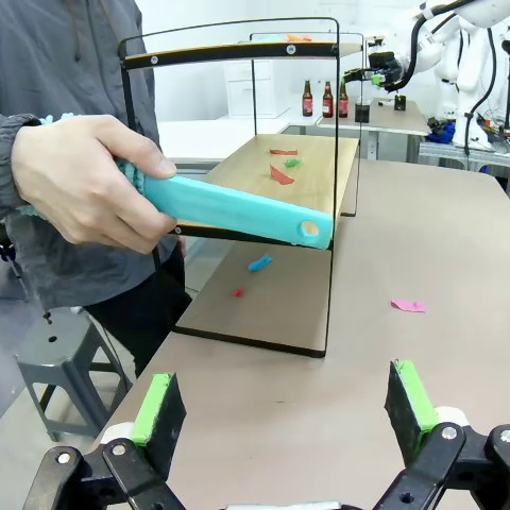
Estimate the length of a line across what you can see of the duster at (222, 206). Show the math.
Real size ≈ 2.8 cm
Opposite edges: (217, 227), (227, 188)
Size in pixels = √((227 − 217)² + (227 − 188)²) = 40 px
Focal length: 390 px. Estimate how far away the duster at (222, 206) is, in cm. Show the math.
Distance from the camera = focal length × real size / size in pixels = 390 × 2.8 / 40 = 27.3 cm
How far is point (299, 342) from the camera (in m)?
0.473
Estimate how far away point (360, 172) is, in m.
0.983
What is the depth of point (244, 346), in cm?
47.0
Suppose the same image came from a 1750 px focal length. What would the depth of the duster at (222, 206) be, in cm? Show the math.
Distance from the camera = focal length × real size / size in pixels = 1750 × 2.8 / 40 = 122.5 cm
